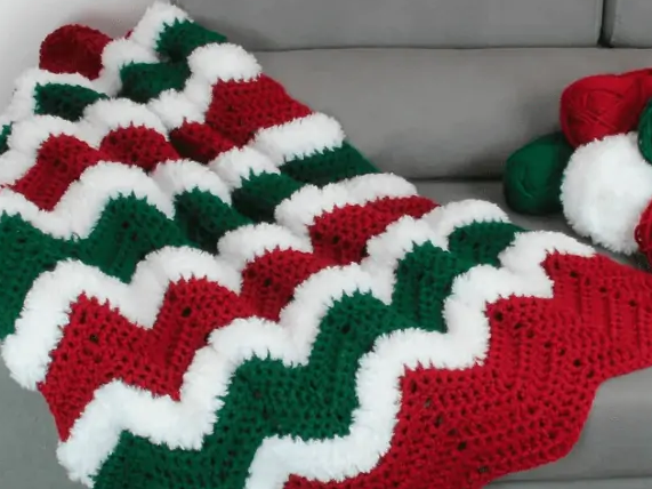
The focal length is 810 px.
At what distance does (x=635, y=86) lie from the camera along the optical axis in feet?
3.98

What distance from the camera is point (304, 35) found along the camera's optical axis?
1.42 metres

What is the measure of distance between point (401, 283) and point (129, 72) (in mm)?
611

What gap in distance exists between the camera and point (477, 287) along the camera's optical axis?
1031 mm

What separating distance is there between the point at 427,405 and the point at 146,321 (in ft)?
1.17

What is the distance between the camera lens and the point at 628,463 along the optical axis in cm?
101

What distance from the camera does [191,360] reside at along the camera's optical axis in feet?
3.15

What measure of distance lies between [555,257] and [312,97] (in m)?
0.50

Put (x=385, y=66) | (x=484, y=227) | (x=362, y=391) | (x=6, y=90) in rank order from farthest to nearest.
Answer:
1. (x=6, y=90)
2. (x=385, y=66)
3. (x=484, y=227)
4. (x=362, y=391)

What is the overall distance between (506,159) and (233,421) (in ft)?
2.32

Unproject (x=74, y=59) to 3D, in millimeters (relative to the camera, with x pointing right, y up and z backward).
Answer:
(-456, 335, -1459)

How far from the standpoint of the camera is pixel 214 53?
131cm

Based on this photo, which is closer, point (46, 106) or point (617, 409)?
point (617, 409)

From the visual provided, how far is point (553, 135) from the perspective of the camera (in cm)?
132

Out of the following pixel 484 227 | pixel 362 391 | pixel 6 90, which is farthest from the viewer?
pixel 6 90

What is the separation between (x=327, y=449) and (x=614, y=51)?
0.93 m

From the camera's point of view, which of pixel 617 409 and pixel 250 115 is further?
pixel 250 115

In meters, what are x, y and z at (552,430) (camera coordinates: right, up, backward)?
(0.27, -0.22, -0.96)

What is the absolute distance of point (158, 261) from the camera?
104cm

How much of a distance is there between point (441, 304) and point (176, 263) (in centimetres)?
34

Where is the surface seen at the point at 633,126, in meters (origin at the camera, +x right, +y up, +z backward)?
(0.45, 0.17, -1.20)

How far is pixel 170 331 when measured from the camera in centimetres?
99

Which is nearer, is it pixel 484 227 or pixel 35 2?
pixel 484 227
